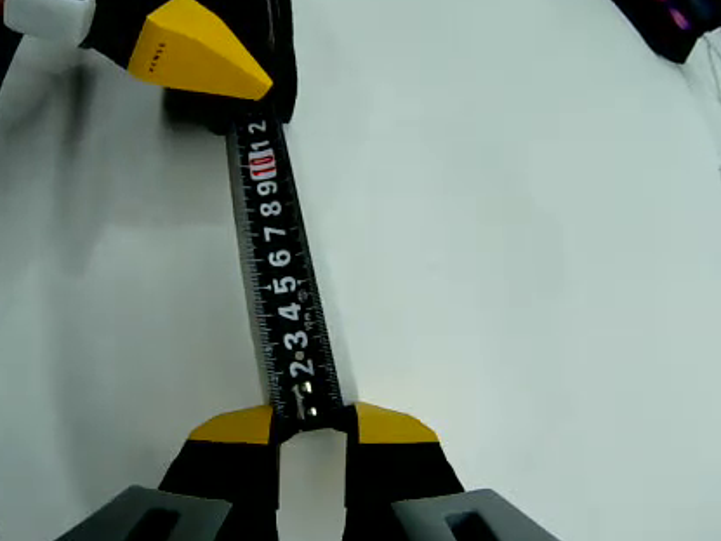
Verify: width of the tape measure > 4 centimetres? (Y/N)
Answer: N
